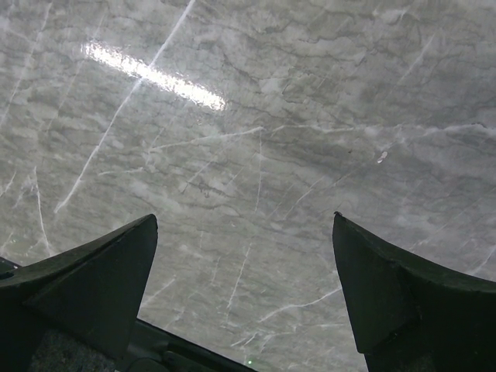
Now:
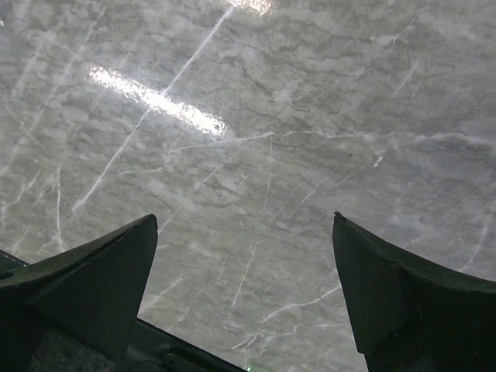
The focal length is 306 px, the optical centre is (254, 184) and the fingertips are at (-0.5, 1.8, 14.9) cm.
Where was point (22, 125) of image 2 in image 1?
out of view
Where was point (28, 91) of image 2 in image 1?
out of view
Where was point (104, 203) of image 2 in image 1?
[86, 205]
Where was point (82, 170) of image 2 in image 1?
[59, 171]
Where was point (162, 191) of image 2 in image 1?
[145, 192]
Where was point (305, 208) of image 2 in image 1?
[301, 209]
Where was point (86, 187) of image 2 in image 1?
[66, 189]
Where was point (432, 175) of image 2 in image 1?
[444, 172]
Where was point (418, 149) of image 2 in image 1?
[428, 143]
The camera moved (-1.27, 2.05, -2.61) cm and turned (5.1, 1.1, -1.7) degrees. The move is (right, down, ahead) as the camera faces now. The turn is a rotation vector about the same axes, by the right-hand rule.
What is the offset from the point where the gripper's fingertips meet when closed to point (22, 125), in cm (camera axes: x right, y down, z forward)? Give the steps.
Match in image 1: out of view, so can't triangulate
Estimated depth ~ 28.7 cm
Right of the camera ~ -22.0 cm
Down from the camera ~ -5.6 cm
Offset = (right, down, depth) - fingertips = (-22.0, -5.6, 28.7) - (-0.5, 1.8, 14.9) = (-21.5, -7.4, 13.8) cm
Between the fingers? no
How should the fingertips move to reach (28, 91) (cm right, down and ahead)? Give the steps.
Match in image 1: out of view, so can't triangulate
Estimated depth ~ 27.2 cm
Right of the camera ~ -20.4 cm
Down from the camera ~ -8.4 cm
Offset = (right, down, depth) - fingertips = (-20.4, -8.4, 27.2) - (-0.5, 1.8, 14.9) = (-19.9, -10.2, 12.3) cm
Between the fingers? no
